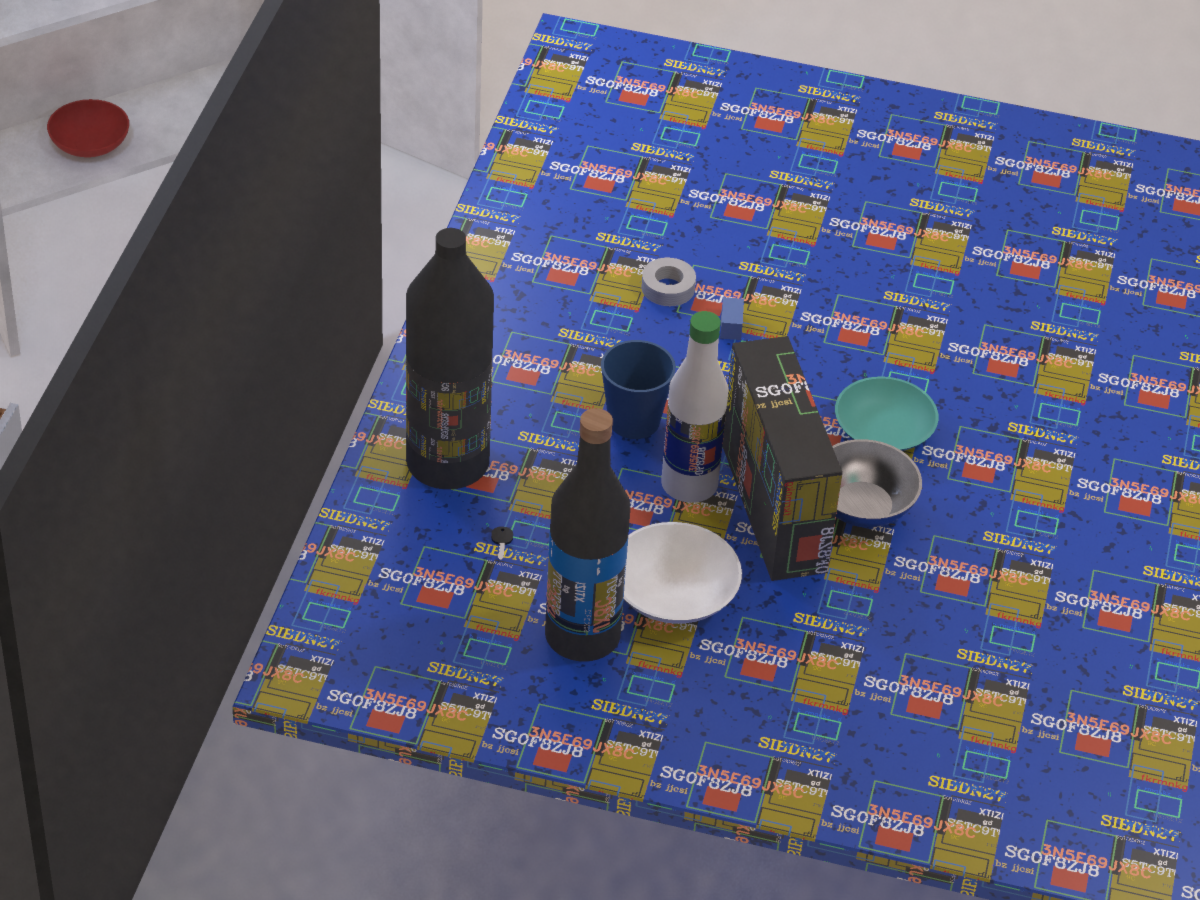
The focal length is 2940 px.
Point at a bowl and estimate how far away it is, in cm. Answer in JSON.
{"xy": [887, 412], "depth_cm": 317.1}
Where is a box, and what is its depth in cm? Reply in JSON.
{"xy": [781, 458], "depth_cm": 291.0}
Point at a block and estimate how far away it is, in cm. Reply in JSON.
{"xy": [731, 318], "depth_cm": 323.5}
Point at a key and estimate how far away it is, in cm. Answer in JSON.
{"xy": [502, 539], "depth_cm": 301.6}
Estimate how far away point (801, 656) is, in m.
2.929
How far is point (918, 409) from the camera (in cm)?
316.7
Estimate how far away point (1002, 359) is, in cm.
324.4
